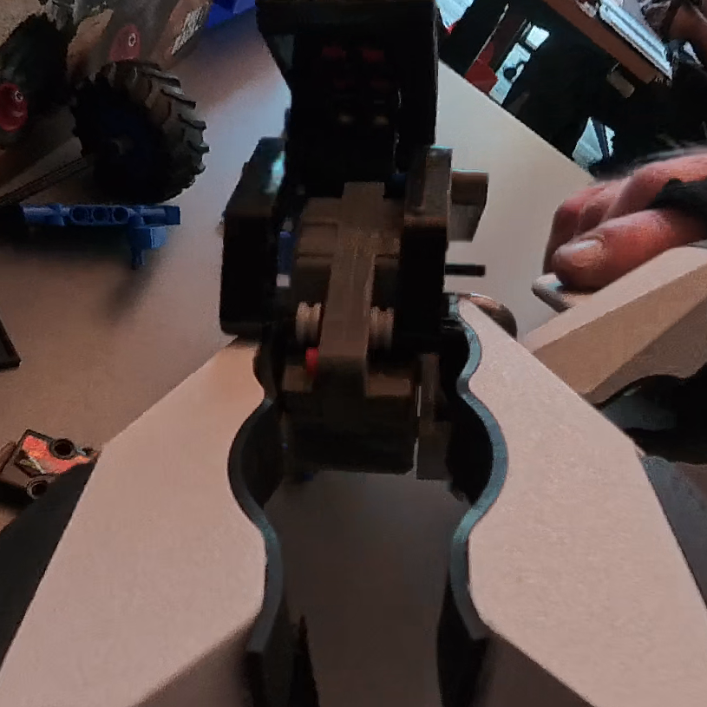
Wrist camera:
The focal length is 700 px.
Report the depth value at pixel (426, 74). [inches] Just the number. 5.1
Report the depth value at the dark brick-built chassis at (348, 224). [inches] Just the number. 5.0
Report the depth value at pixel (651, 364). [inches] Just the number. 5.6
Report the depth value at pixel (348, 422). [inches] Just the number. 4.9
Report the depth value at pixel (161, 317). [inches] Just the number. 11.1
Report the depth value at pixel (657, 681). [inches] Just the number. 2.5
